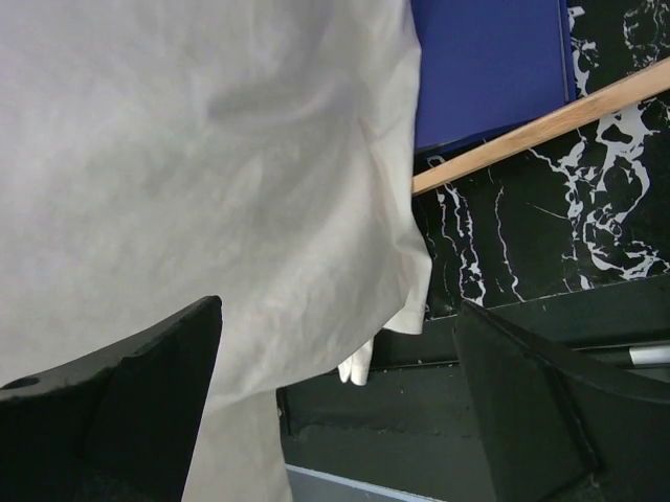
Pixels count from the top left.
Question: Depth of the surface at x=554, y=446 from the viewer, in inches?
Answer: 3.2

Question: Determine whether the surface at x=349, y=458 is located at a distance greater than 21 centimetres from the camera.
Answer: yep

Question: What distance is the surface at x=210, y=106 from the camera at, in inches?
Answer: 8.2

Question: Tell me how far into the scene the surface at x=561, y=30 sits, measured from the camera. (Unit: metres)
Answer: 0.271

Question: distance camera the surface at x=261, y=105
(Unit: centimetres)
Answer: 23.1

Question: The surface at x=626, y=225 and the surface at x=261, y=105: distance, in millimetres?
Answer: 234

